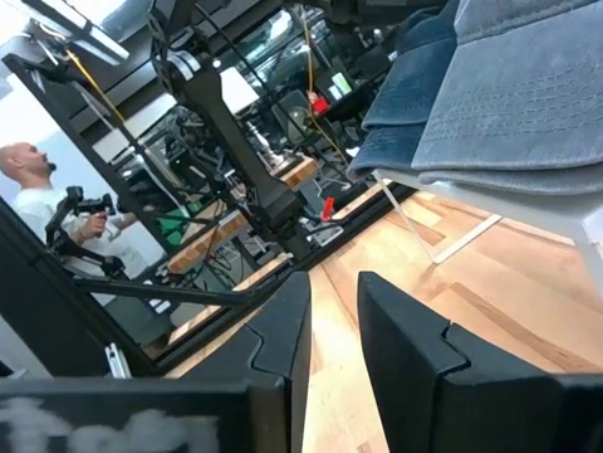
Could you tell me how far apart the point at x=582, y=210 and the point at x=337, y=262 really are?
My estimate is 54.1 cm.
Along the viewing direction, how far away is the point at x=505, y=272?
The depth is 42.3 cm.
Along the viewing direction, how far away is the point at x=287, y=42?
About 428.7 cm from the camera.
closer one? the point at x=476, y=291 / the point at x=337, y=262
I'd say the point at x=476, y=291.
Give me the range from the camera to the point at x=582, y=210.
Depth: 17.7 cm.
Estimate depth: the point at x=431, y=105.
Depth: 31.6 cm.
